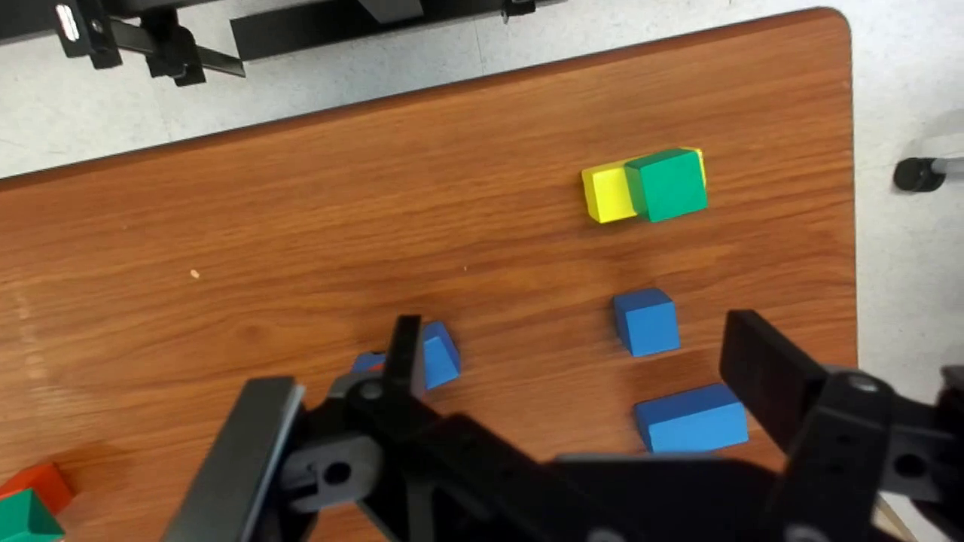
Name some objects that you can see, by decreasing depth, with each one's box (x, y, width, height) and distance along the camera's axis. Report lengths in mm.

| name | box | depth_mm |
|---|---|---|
| red block | [0, 463, 73, 52] | 368 |
| blue block | [634, 384, 115, 68] | 345 |
| blue block | [613, 288, 67, 69] | 327 |
| blue block | [423, 321, 38, 69] | 327 |
| yellow block | [582, 160, 54, 63] | 308 |
| green block | [624, 148, 83, 74] | 278 |

